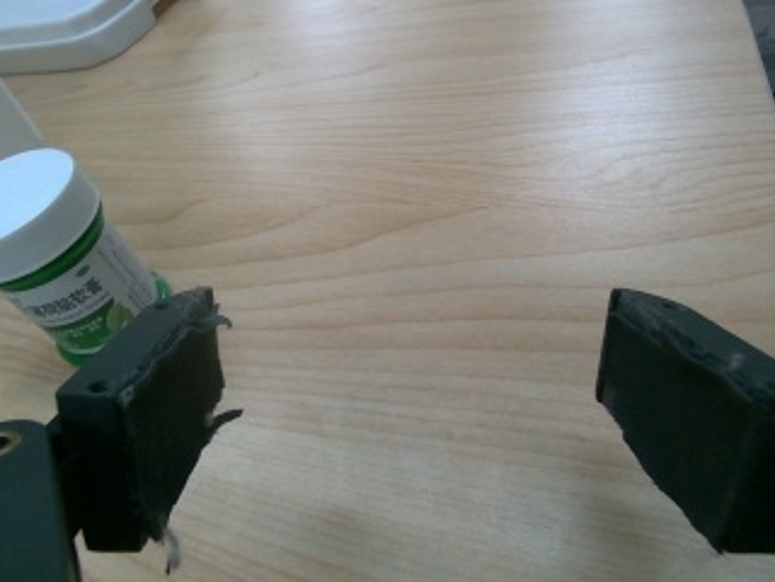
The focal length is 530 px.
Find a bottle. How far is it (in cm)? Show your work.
Position in the image: (20, 234)
Opposite edges: (0, 291), (101, 208)
Apparent size = √((101 - 0)² + (291 - 208)²) = 131 px
Real size ≈ 3.2 cm
Depth = focal length × real size / apparent size = 530 × 3.2 / 131 = 12.9 cm
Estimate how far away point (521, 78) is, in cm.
21.2
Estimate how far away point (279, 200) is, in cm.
19.5
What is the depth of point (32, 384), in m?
0.16
